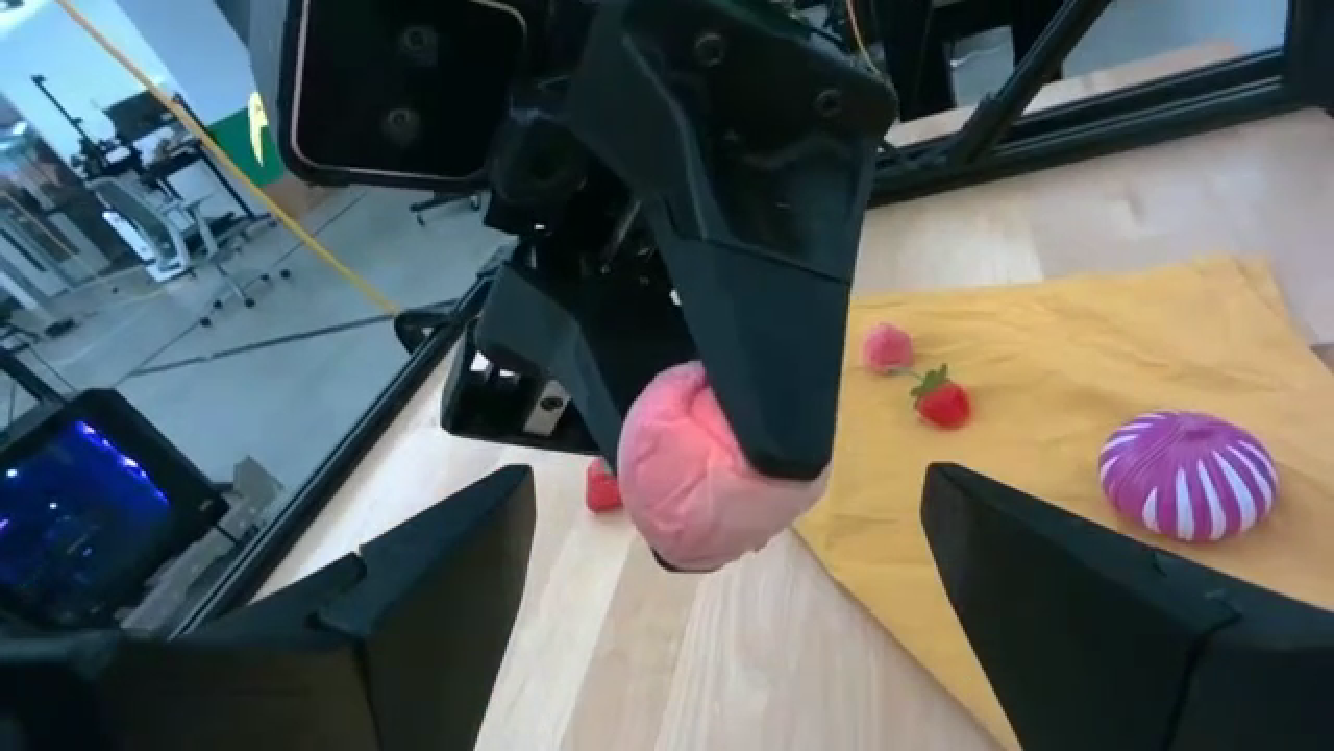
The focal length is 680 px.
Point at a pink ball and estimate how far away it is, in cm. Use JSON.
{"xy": [711, 510], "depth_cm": 9.3}
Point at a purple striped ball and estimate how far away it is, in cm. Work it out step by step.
Position in the image: (1189, 476)
Endpoints: (1189, 414), (1189, 541)
Span in pixels = 541 - 414 = 127 px
Real span ≈ 4.8 cm
Distance from the camera = focal length · real span / span in pixels = 680 · 4.8 / 127 = 25.7 cm
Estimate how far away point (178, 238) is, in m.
4.70
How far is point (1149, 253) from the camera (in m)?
0.41
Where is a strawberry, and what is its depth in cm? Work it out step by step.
Position in the image: (943, 405)
Endpoints: (923, 375), (959, 427)
Span in pixels = √((959 - 923)² + (427 - 375)²) = 63 px
Real span ≈ 3.2 cm
Distance from the camera = focal length · real span / span in pixels = 680 · 3.2 / 63 = 34.5 cm
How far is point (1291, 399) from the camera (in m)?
0.29
